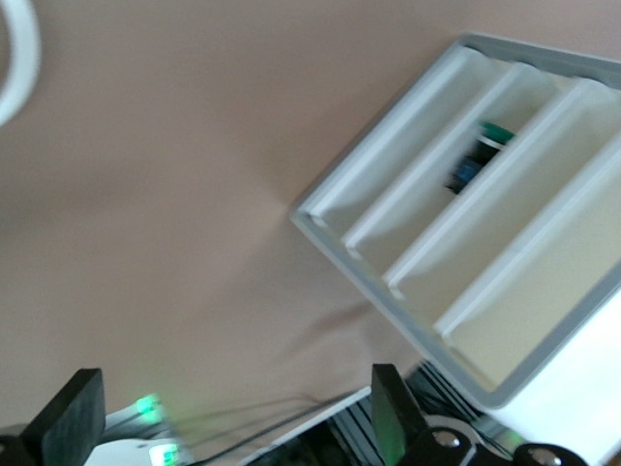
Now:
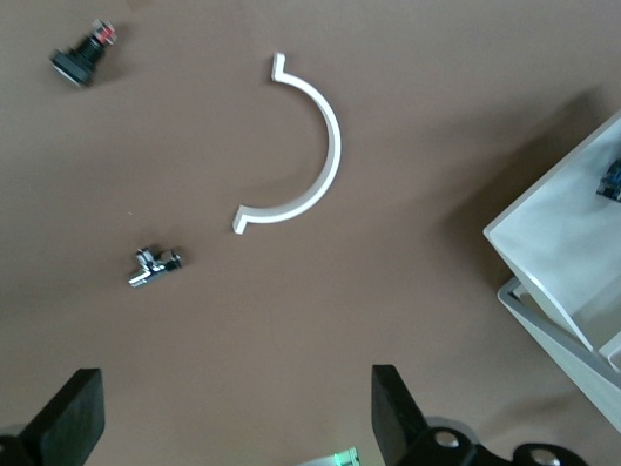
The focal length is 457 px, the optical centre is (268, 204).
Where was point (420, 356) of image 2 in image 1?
[213, 289]
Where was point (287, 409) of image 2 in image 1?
[54, 375]
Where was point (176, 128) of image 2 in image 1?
out of view
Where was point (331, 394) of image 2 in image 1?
[110, 349]
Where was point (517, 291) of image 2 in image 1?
[316, 210]
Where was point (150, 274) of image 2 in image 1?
out of view
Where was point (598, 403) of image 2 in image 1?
[389, 315]
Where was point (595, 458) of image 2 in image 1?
[397, 344]
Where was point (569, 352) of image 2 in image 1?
[355, 279]
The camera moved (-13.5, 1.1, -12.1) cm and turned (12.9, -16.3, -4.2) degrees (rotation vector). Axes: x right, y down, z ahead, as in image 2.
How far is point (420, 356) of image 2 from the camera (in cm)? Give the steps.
Match in image 1: (213, 289)
Lens distortion: small
With the camera's turn undone = (213, 289) rotated by (-12.9, 16.3, 4.2) degrees = (335, 404)
Shift in x = 335 - 420 = -85 px
Pixels from centre = 335 - 268 = 67 px
Depth = (focal length * move right - pixels from centre * move ahead) / shift = (457 * (-13.5) - 67 * (-12.1)) / (-85) = (-6169.5 - (-810.7)) / (-85) = -5358.8 / (-85) = 63.0 cm
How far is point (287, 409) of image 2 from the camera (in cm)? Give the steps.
Match in image 1: (54, 375)
Lens distortion: small
With the camera's turn undone = (54, 375) rotated by (-12.9, 16.3, 4.2) degrees = (168, 470)
Shift in x = 168 - 287 = -119 px
Pixels from centre = 168 - 268 = -100 px
Depth = (focal length * move right - pixels from centre * move ahead) / shift = (457 * (-13.5) - (-100) * (-12.1)) / (-119) = (-6169.5 - 1210) / (-119) = -7379.5 / (-119) = 62.0 cm
